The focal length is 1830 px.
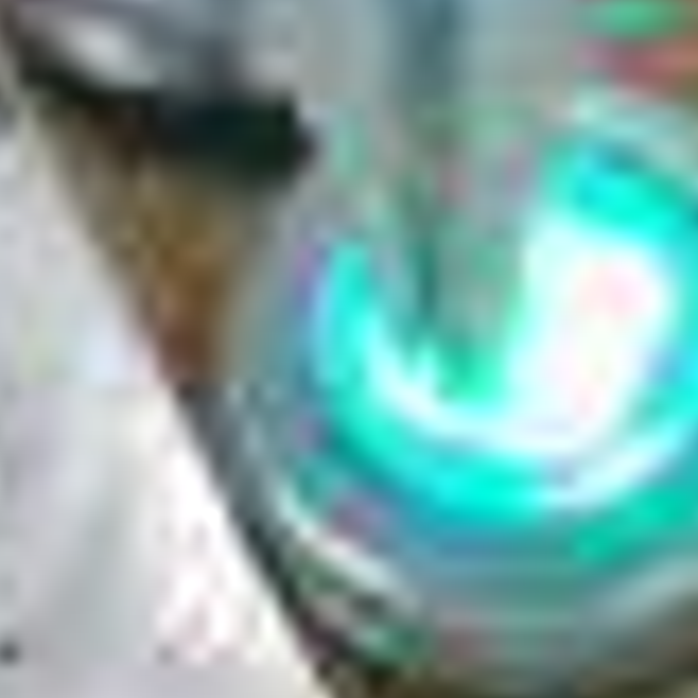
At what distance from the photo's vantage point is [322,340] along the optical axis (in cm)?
18.2

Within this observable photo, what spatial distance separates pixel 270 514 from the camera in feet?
0.600

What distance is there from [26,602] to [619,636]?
51.5 cm

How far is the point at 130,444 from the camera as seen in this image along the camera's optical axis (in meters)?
0.686

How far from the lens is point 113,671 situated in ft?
2.151

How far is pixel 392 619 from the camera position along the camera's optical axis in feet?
0.590

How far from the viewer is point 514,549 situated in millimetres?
175

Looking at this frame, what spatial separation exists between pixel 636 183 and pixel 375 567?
4.6 cm

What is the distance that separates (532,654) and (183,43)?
0.080m

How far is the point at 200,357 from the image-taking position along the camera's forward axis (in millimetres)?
221

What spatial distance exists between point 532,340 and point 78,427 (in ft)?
1.726

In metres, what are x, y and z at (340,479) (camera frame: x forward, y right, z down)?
(0.180, -0.001, 0.013)

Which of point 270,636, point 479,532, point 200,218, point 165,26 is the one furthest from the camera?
point 270,636

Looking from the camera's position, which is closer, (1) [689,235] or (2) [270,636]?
(1) [689,235]

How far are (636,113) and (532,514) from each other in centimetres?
4.5

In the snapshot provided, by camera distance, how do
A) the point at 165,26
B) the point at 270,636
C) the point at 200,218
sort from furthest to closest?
the point at 270,636
the point at 200,218
the point at 165,26

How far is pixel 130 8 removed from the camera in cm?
20.6

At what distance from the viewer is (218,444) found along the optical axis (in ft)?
0.620

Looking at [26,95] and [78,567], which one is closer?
[26,95]

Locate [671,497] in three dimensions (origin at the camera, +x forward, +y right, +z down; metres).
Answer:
(0.175, 0.031, 0.014)

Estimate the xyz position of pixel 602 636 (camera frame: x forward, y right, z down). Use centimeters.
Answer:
(17.7, 2.4, 2.8)

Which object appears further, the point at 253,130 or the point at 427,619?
the point at 253,130

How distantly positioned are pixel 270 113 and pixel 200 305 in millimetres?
25
